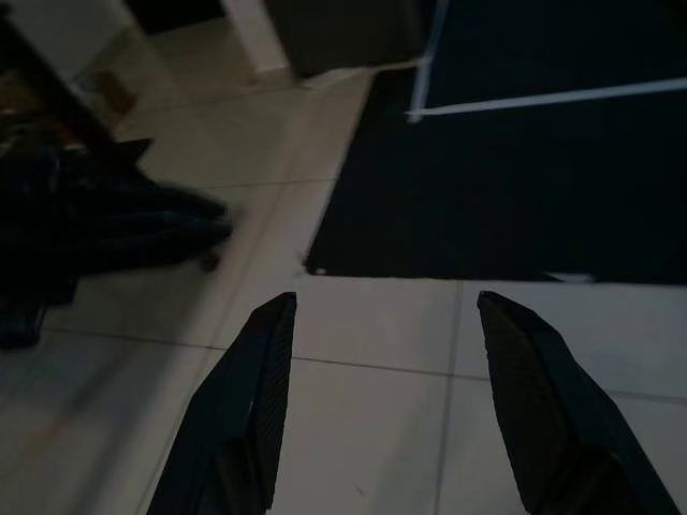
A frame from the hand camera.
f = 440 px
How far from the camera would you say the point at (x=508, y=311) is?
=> The range from the camera to the point at (x=508, y=311) is 0.096 m.
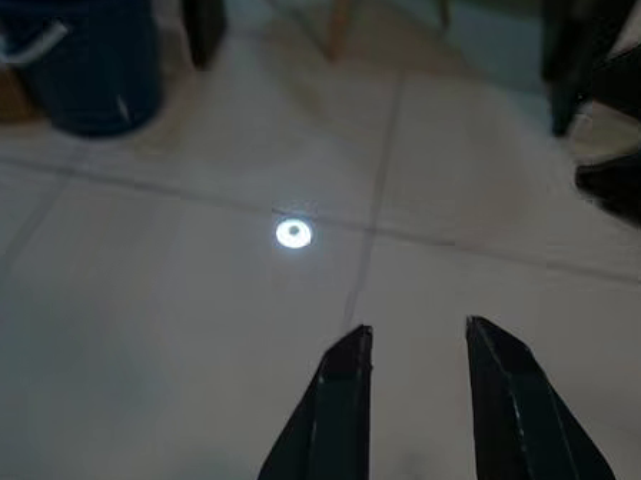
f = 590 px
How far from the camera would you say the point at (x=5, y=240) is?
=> The range from the camera to the point at (x=5, y=240) is 0.942 m.
